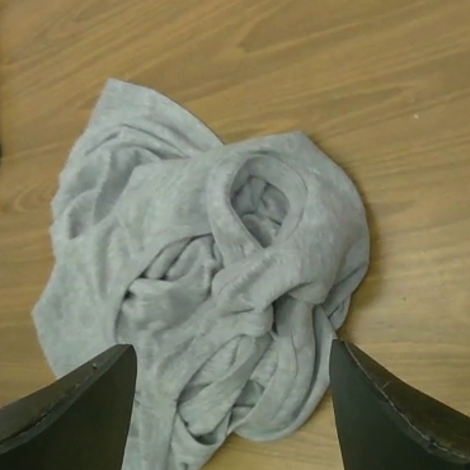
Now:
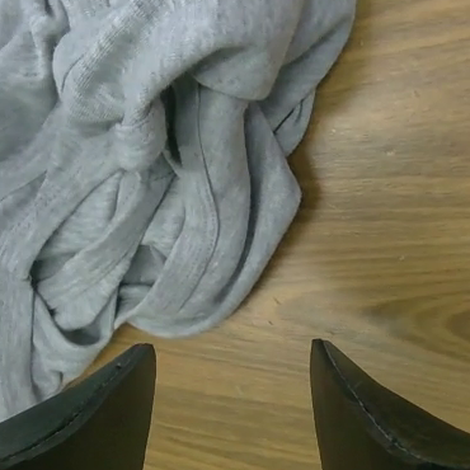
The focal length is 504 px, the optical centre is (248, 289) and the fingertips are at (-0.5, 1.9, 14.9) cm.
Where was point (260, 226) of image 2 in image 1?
[320, 369]
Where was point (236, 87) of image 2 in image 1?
[308, 298]
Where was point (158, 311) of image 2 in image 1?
[257, 422]
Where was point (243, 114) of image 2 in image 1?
[311, 310]
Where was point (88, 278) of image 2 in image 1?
[215, 400]
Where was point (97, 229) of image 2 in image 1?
[223, 369]
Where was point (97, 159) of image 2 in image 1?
[226, 329]
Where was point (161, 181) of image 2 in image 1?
[264, 342]
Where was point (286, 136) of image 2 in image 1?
[335, 320]
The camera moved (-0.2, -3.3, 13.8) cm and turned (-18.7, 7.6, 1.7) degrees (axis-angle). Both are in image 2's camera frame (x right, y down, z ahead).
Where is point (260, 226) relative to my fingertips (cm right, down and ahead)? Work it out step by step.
Same point in image 1: (320, 369)
Lens distortion: small
With the camera's turn undone = (320, 369) rotated by (18.7, -7.6, -1.7) degrees = (252, 202)
Parallax in y = 202 - 226 = -24 px
Pixels from centre = 202 - 289 = -87 px
Depth = (focal length * move down - pixels from centre * move ahead) / parallax = (504 * (-3.3) - (-87) * 13.8) / (-24) = (-1663.2 - (-1200.6)) / (-24) = -462.6 / (-24) = 19.3 cm
Right of the camera = (x - centre x) * depth / focal length = (260 - 248) * 19.3 / 504 = 0.5 cm
Down from the camera = (y - centre y) * depth / focal length = (226 - 289) * 19.3 / 504 = -2.4 cm
Offset = (right, down, depth) - fingertips = (0.5, -2.4, 19.3) - (-0.5, 1.9, 14.9) = (1.0, -4.3, 4.4) cm
If I closed now, would that point be between the fingertips? no
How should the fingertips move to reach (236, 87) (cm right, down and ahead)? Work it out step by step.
Same point in image 1: (308, 298)
Lens distortion: small
With the camera's turn undone = (308, 298) rotated by (18.7, -7.6, -1.7) degrees = (239, 128)
Parallax in y = 128 - 87 = 41 px
Pixels from centre = 128 - 289 = -161 px
Depth = (focal length * move down - pixels from centre * move ahead) / parallax = (504 * (-3.3) - (-161) * 13.8) / 41 = (-1663.2 - (-2221.8)) / 41 = 558.6 / 41 = 13.6 cm
Right of the camera = (x - centre x) * depth / focal length = (236 - 248) * 13.6 / 504 = -0.3 cm
Down from the camera = (y - centre y) * depth / focal length = (87 - 289) * 13.6 / 504 = -5.5 cm
Offset = (right, down, depth) - fingertips = (-0.3, -5.5, 13.6) - (-0.5, 1.9, 14.9) = (0.2, -7.4, -1.3) cm
If I closed now, would that point be between the fingertips? no
